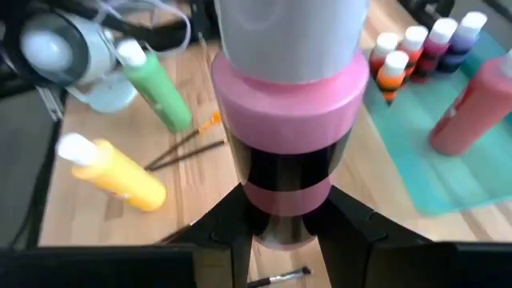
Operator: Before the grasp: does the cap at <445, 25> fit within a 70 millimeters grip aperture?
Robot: yes
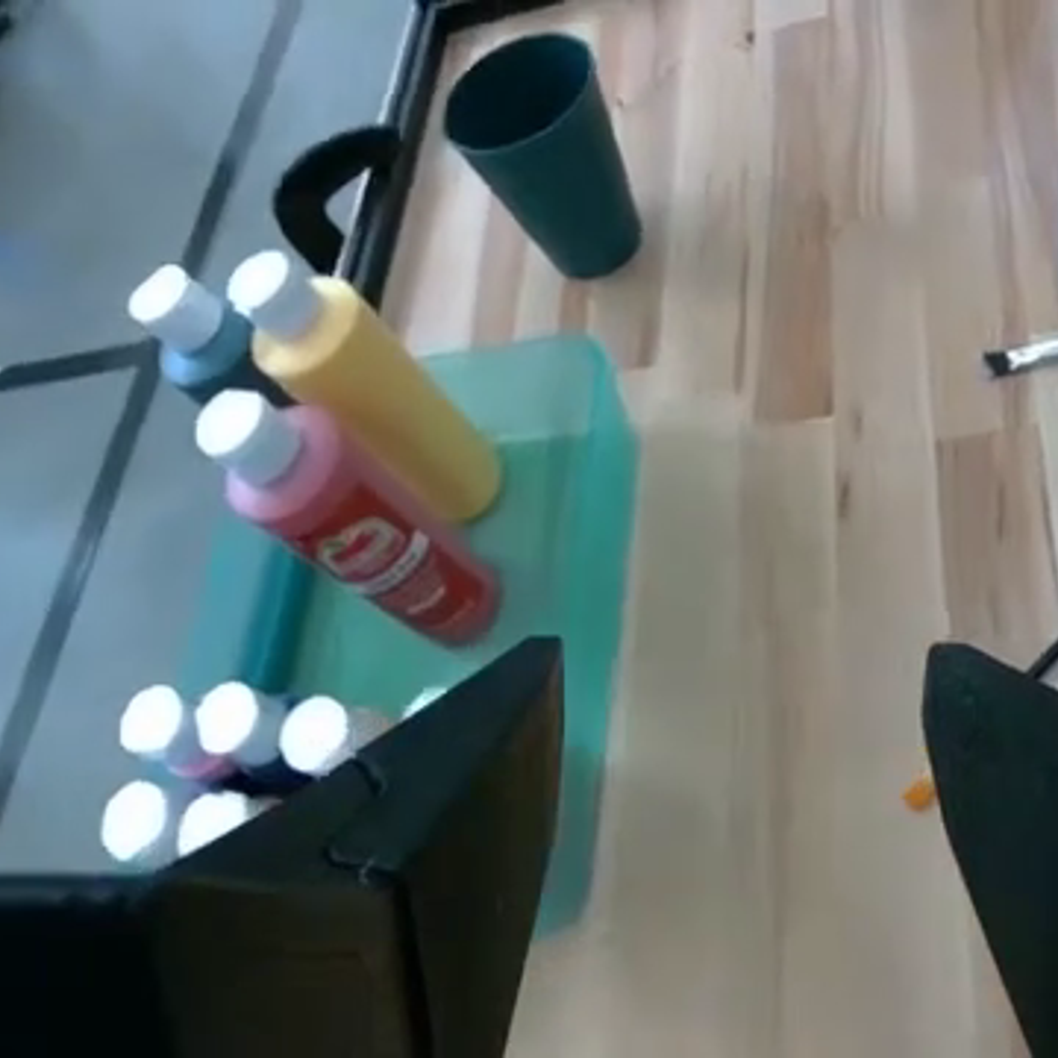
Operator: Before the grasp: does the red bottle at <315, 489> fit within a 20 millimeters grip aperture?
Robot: no
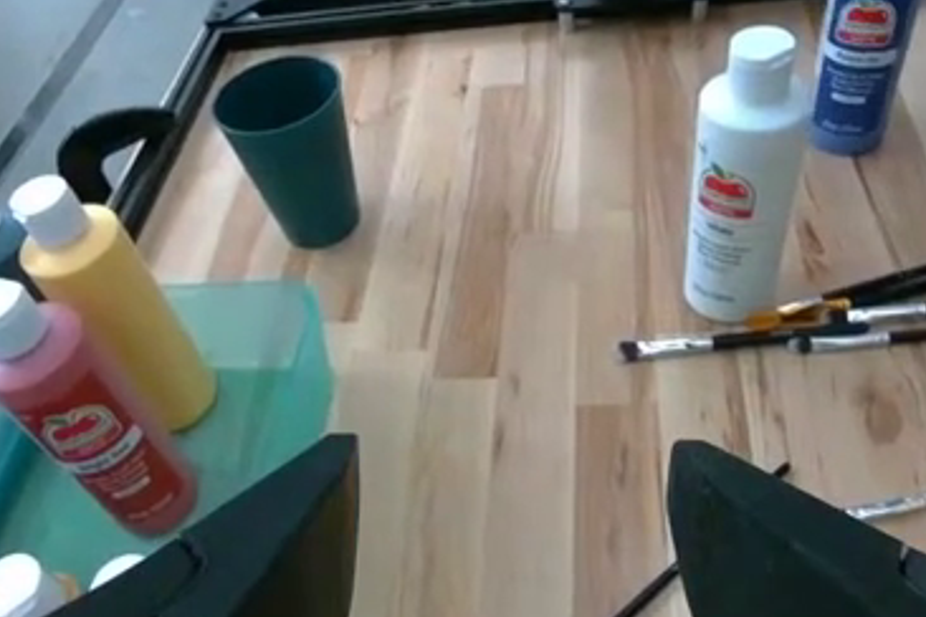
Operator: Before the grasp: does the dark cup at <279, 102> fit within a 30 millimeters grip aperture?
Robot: no
